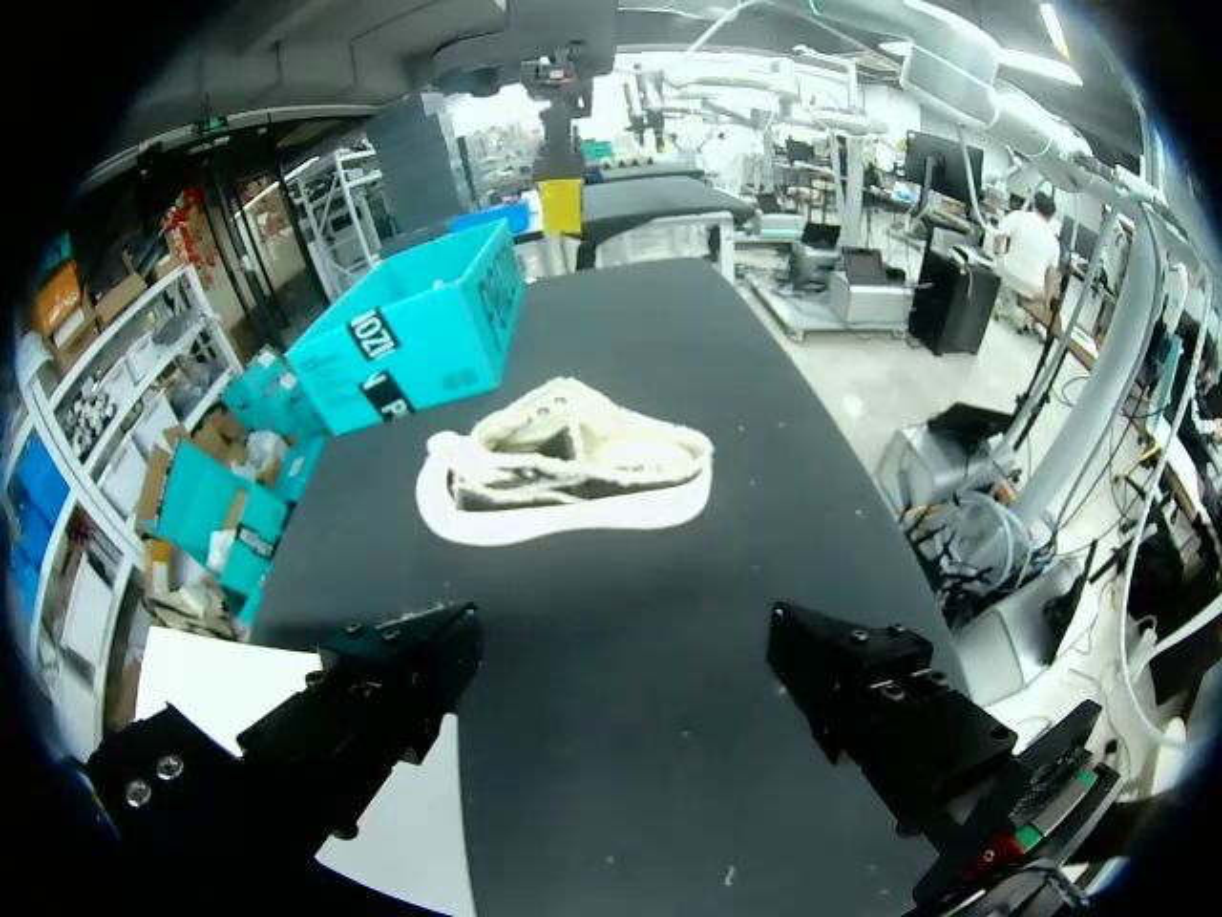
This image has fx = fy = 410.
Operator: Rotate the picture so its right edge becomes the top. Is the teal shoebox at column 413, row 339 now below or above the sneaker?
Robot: below
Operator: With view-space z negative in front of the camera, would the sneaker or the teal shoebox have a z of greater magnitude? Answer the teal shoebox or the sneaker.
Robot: the teal shoebox
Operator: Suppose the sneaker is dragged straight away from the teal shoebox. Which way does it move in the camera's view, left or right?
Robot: right
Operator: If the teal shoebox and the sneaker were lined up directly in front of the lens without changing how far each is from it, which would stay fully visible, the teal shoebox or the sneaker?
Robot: the sneaker
